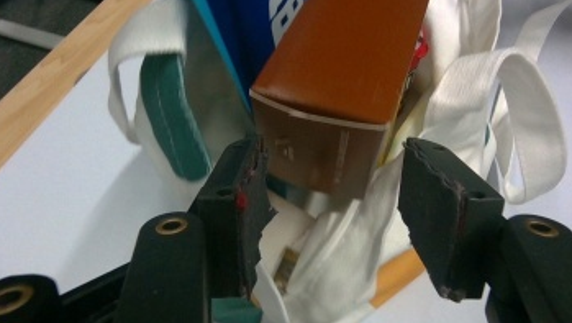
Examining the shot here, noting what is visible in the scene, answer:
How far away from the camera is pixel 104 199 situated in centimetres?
29.1

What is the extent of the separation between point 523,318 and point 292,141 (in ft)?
0.266

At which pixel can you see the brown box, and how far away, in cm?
(348,63), 12.4 cm

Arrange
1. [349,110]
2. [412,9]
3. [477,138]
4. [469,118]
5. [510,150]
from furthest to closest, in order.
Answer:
[510,150], [477,138], [469,118], [412,9], [349,110]

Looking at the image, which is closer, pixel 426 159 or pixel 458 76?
pixel 426 159

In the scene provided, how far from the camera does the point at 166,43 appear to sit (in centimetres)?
12.8

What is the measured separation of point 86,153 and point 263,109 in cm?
26.2

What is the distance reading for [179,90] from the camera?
0.133 m

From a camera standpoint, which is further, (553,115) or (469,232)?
(553,115)

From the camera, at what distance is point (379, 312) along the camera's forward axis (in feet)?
0.754

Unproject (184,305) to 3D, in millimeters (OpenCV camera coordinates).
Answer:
(-15, 22, 54)

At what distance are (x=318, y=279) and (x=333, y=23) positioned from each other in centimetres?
10.6

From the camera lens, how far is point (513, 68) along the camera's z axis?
15.8 centimetres

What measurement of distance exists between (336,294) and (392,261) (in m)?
0.072

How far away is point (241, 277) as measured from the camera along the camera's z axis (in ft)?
0.264

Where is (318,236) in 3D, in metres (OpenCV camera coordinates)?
(0.016, 0.037, 0.173)

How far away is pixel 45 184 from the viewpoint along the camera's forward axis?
0.996ft

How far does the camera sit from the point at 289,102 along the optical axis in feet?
0.389
